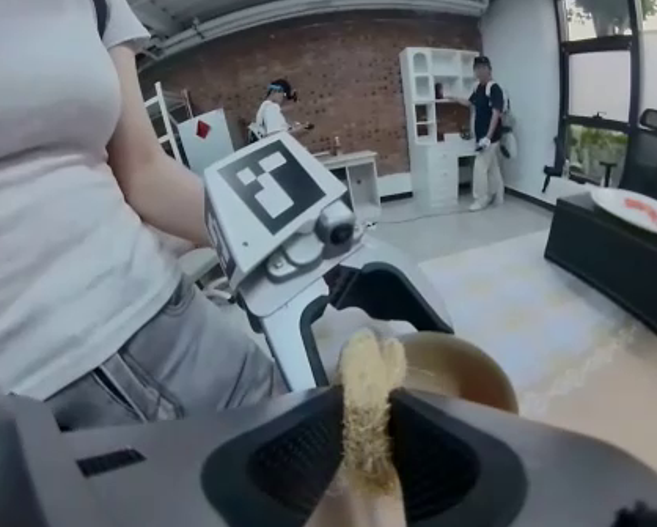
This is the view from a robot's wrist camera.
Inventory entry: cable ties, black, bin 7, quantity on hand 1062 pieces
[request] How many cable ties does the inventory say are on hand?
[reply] The inventory lists 1062 pieces on hand.
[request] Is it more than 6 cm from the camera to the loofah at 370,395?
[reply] yes
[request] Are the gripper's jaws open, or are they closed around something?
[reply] They appear to be closed around a pale, fibrous object.
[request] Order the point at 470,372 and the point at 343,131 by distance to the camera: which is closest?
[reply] the point at 470,372
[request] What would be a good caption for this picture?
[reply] A gripper holds a bristly tan object in a brick-walled room while people work in the background.
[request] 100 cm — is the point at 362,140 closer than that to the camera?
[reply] no
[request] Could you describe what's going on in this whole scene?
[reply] A gripper with black jaws is in the foreground with a pale, fibrous object between them, next to a white device bearing a black-and-white square marker. Someone in a light T-shirt and grey bottoms stands close by on the left. Behind them, two more people are near white furniture along a brick wall, with tall windows on the right.
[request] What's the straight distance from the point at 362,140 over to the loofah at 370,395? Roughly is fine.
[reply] roughly 301 cm
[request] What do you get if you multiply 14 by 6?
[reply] 14 multiplied by 6 is 84.
